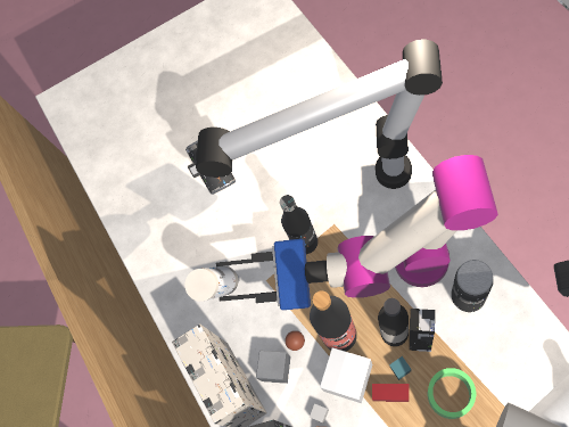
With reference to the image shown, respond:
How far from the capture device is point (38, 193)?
144.8cm

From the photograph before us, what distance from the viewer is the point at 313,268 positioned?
4.032ft

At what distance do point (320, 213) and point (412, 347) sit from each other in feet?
1.262

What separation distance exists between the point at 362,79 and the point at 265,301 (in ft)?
1.620

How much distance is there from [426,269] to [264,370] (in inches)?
15.47

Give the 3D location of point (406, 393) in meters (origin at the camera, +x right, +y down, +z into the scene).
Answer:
(0.247, 0.363, 1.200)

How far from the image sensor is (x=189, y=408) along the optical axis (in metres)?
1.502

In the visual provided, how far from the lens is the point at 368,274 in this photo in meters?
1.170

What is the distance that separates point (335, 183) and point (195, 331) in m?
0.502

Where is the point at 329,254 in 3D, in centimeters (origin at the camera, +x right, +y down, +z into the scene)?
(9.2, 8.4, 123.1)

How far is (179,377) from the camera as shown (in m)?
1.591

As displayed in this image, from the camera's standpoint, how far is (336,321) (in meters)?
1.103

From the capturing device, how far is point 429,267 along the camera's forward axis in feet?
3.985

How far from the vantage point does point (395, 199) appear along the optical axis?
1406 millimetres
